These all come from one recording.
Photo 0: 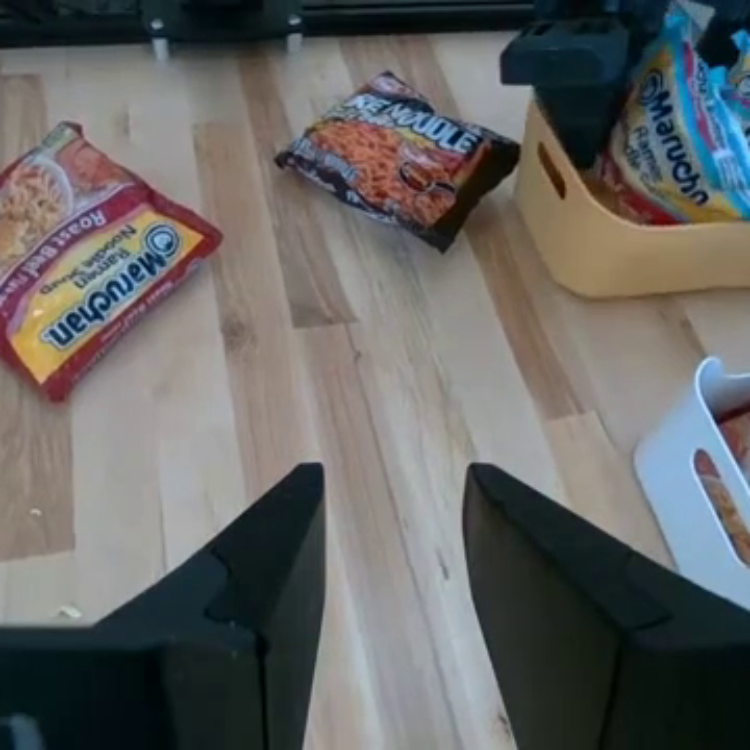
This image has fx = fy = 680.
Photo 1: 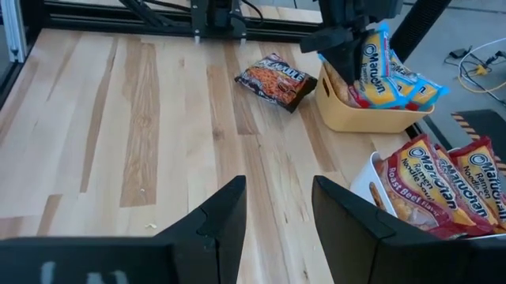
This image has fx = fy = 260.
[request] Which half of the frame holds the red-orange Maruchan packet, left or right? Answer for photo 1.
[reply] right
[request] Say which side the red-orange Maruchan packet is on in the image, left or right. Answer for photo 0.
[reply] left
